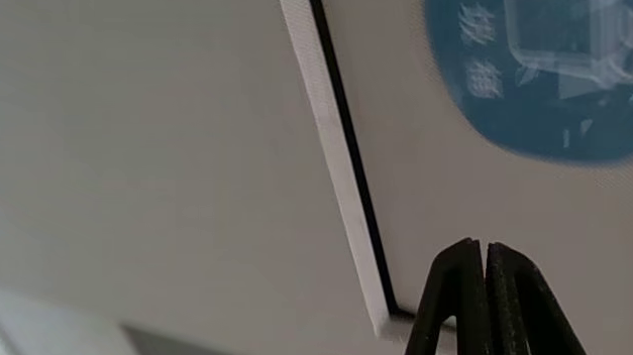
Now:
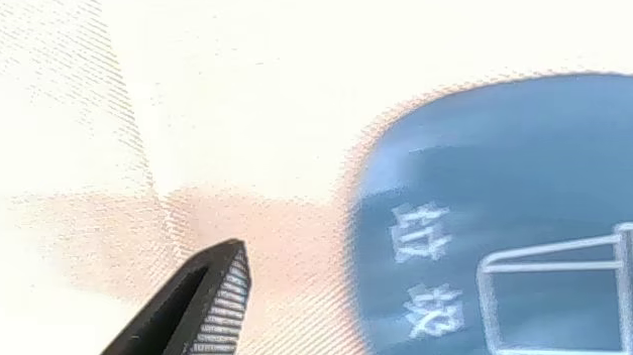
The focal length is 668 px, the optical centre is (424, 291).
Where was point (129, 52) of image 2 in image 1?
out of view
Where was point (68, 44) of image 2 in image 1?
out of view
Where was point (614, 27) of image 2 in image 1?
out of view
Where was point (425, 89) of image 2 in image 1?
out of view
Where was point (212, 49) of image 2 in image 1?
out of view
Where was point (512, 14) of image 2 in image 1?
out of view
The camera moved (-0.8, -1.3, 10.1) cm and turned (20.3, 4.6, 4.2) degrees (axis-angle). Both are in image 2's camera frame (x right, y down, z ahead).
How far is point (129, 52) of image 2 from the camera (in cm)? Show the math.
In image 1: out of view, so can't triangulate
Estimated depth ≈ 17.6 cm
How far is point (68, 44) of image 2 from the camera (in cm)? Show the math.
In image 1: out of view, so can't triangulate
Estimated depth ≈ 18.0 cm
